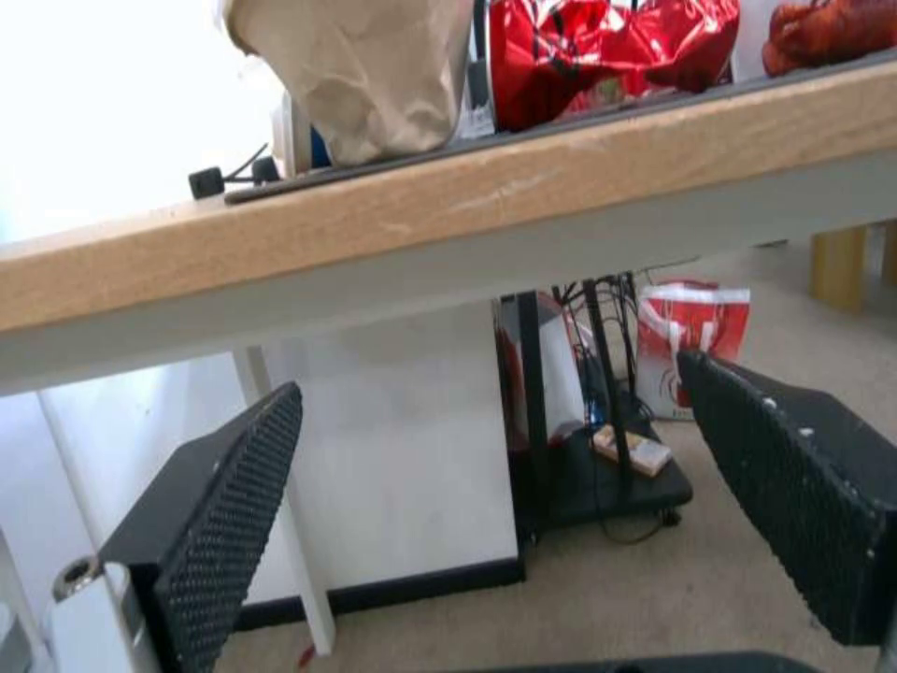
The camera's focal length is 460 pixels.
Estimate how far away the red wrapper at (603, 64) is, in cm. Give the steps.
Actual span ~ 12.2 cm
Endpoints: (489, 64), (725, 64)
Apparent span = 725 - 489 = 236 px
Distance from the camera = focal length * actual span / apparent span = 460 * 12.2 / 236 = 23.8 cm
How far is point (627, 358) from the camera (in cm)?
157.3
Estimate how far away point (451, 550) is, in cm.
99.9
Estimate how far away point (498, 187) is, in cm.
16.6
